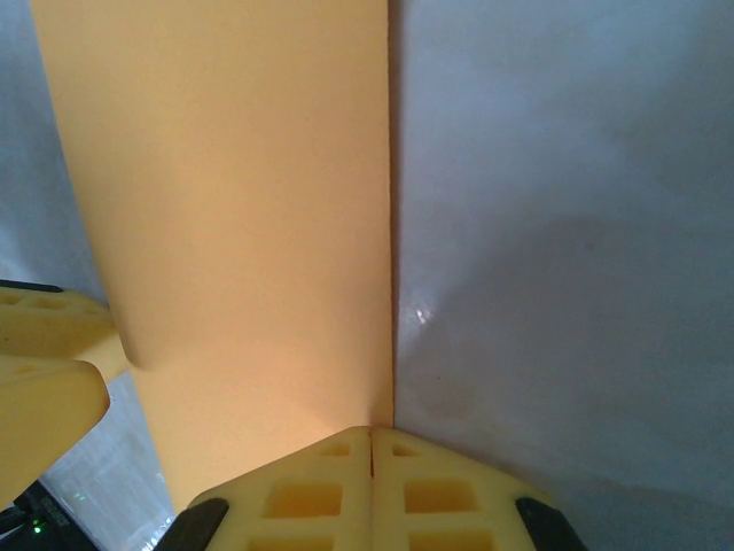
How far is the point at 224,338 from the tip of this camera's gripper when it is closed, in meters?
0.047

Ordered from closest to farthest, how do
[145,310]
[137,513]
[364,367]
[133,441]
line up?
[364,367]
[145,310]
[133,441]
[137,513]

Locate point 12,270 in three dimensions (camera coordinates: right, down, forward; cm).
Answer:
(-17.0, -0.5, 21.3)

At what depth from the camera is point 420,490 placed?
0.234 ft

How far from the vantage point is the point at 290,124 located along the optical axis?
77 millimetres

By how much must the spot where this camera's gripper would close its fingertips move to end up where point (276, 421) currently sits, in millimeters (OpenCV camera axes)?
(-23, 0, 19)

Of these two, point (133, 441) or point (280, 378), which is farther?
point (133, 441)

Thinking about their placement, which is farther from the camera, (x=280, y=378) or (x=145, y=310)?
(x=145, y=310)

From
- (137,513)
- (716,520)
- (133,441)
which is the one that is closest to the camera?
(716,520)

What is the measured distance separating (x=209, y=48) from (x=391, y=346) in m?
0.064

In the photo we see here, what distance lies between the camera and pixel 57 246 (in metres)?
0.165

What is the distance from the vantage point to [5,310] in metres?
0.133

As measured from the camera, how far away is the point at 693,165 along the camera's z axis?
0.153 feet

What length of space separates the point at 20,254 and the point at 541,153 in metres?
0.225

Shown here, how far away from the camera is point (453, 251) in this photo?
6.7 cm

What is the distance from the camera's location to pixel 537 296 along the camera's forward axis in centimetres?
6.2

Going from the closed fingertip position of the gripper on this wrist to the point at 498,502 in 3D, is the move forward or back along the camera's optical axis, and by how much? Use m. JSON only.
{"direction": "back", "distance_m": 0.030}

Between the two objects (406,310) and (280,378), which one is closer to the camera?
(406,310)

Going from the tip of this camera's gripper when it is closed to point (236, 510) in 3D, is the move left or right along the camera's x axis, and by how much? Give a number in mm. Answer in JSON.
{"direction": "left", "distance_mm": 18}

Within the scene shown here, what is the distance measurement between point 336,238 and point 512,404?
40 millimetres

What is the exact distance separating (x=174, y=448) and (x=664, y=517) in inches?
5.89

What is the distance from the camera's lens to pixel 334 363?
91mm

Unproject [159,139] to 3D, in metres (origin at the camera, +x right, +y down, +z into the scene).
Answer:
(-0.047, -0.032, 0.101)

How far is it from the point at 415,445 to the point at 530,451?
20 mm

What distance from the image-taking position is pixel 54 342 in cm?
13.7

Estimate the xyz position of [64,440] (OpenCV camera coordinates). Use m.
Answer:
(-0.073, 0.039, 0.108)

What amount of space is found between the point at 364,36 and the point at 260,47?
2.2 cm
